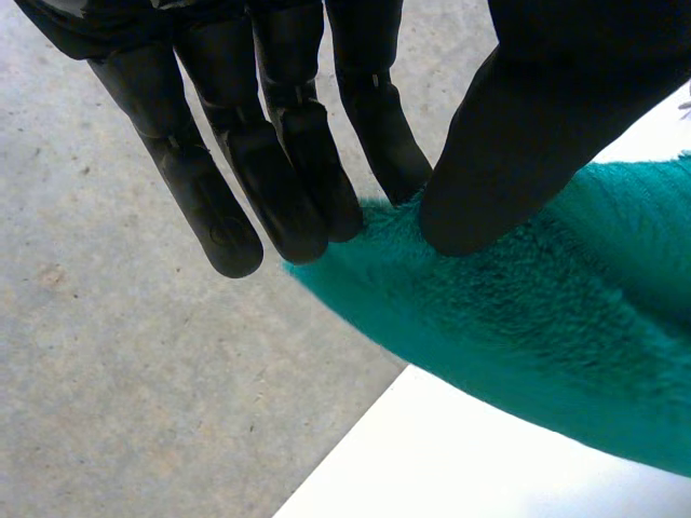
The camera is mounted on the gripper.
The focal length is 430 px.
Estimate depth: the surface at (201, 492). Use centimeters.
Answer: about 52.9 centimeters
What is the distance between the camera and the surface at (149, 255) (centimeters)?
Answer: about 54.8 centimeters
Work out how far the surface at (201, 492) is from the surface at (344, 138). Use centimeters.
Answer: about 52.0 centimeters
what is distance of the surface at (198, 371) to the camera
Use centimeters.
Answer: about 54.5 centimeters
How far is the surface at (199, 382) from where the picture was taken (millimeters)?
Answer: about 544 millimeters
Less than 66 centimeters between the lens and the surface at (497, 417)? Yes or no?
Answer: yes
